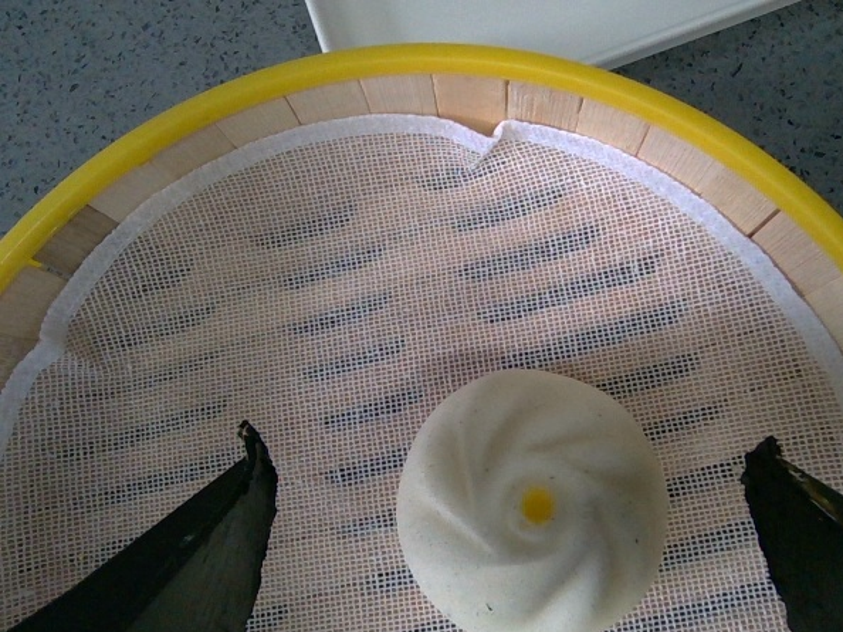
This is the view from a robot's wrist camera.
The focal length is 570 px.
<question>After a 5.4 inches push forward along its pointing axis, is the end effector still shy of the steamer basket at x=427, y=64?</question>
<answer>no</answer>
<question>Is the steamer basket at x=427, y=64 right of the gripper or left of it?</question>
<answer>left</answer>
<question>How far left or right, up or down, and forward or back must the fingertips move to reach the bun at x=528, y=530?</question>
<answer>right: 0.2 inches, then down: 0.4 inches, then back: 0.2 inches</answer>
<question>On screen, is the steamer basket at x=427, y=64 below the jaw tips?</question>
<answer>no</answer>
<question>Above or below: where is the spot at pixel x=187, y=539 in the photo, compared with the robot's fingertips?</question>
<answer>below</answer>
